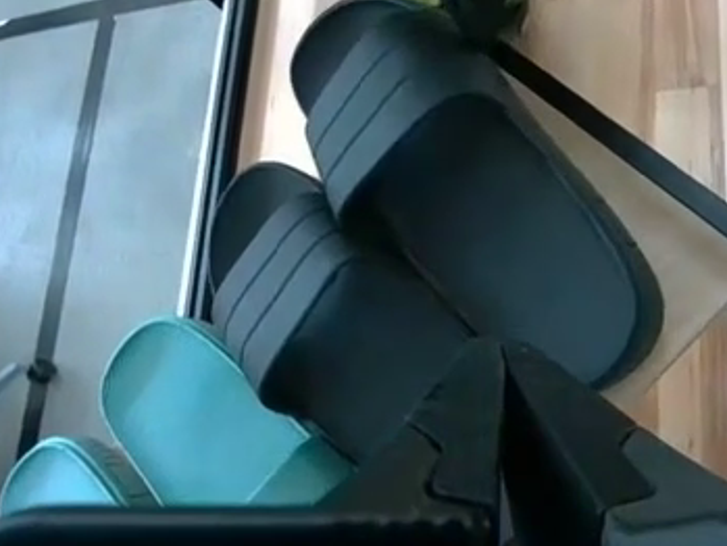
How far apart, point to point, are the surface at [7, 386] and the surface at [130, 405]?
Answer: I get 195.3 cm.
What's the distance from my viewpoint to the surface at [253, 426]?
Answer: Approximately 34.7 cm.
Straight-line distance, the surface at [76, 492] to the surface at [192, 117]?
Answer: Estimated: 171.1 cm.
Compared with the surface at [76, 492], is the surface at [73, 144] closer to the camera? Write 1 for yes and 0 for no.
Answer: 0
Report the depth value at the surface at [7, 386].
Answer: 209.9 cm, roughly.
Of the surface at [440, 40] and the surface at [192, 117], which has the smaller depth?
Answer: The surface at [440, 40] is closer.
What's the depth to the surface at [130, 405]?
Answer: Somewhere near 38.5 cm.
I'd like to know the distance between the surface at [440, 40] and the surface at [73, 144].
Answer: About 216.4 cm.
